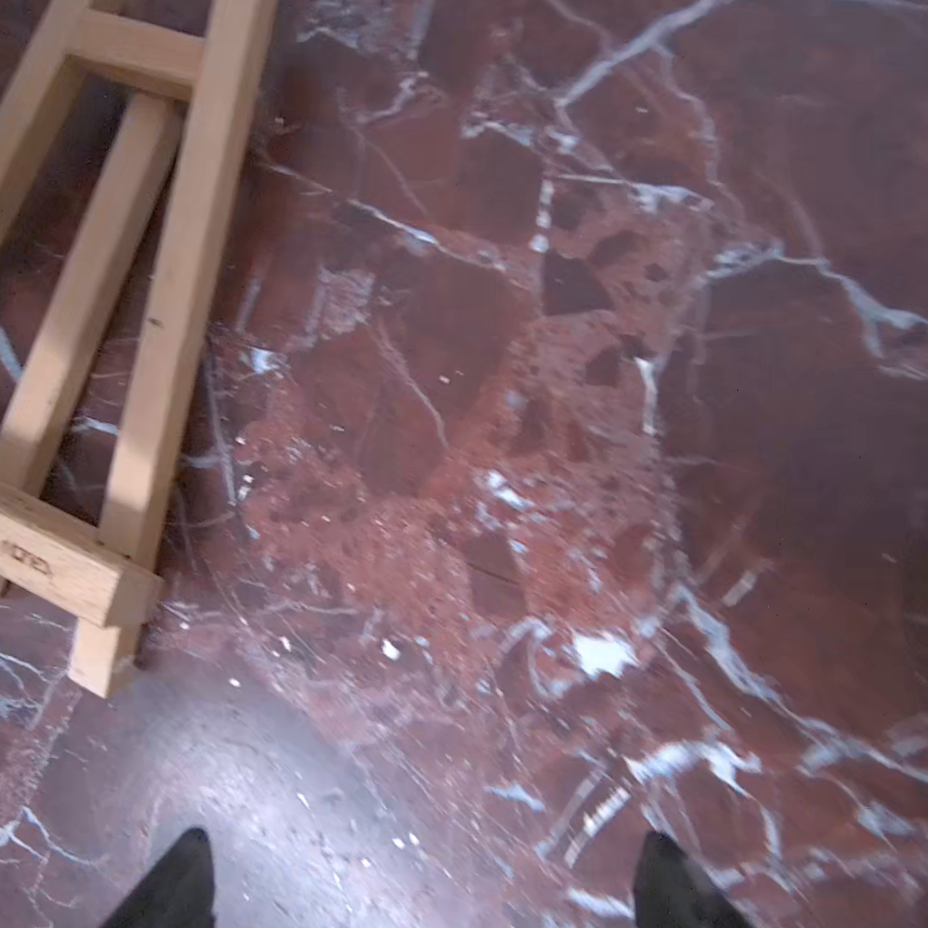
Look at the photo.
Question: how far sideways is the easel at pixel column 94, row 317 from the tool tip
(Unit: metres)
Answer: It's 0.142 metres left.

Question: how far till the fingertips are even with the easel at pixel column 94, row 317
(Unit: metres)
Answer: 0.208 metres more.

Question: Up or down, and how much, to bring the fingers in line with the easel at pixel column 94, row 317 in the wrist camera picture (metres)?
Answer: Should be 0.038 metres up.

